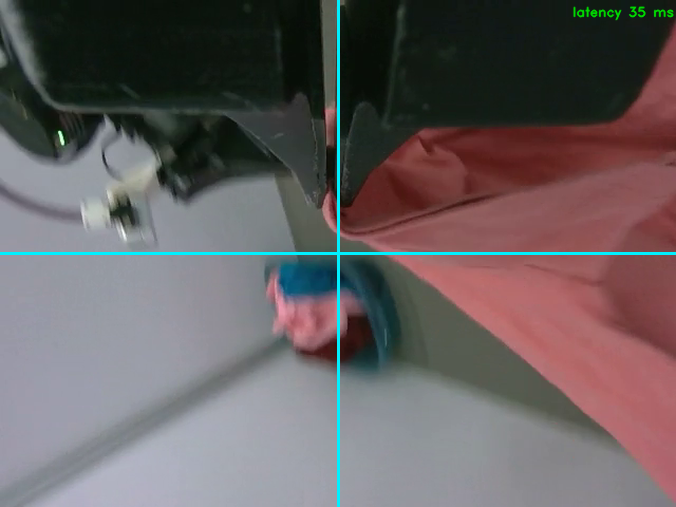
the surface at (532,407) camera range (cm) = 63.2
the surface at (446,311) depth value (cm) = 70.1
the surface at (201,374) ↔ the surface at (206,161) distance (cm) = 72.7
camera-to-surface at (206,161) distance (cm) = 34.9
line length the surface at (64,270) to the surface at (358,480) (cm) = 64.2
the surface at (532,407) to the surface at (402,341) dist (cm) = 26.1
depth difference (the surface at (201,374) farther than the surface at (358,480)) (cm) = 36.1
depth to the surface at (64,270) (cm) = 77.0
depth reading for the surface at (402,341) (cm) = 82.1
